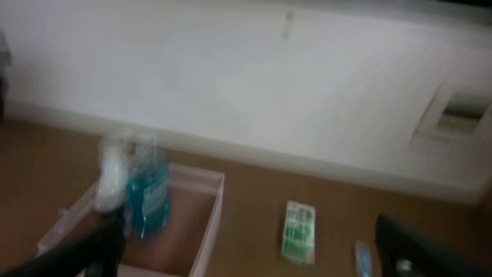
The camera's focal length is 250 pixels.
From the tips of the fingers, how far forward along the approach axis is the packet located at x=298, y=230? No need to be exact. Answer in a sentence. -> The along-axis distance from the fingertips to the packet located at x=298, y=230 works out to 0.27 m.
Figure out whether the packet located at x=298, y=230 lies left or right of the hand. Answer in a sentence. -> To line up with the packet located at x=298, y=230, the gripper must shift right.
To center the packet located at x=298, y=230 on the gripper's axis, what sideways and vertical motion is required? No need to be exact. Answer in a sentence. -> To line the gripper up with the packet located at x=298, y=230 in its own frame, it should move 0.10 m right and 0.27 m down.
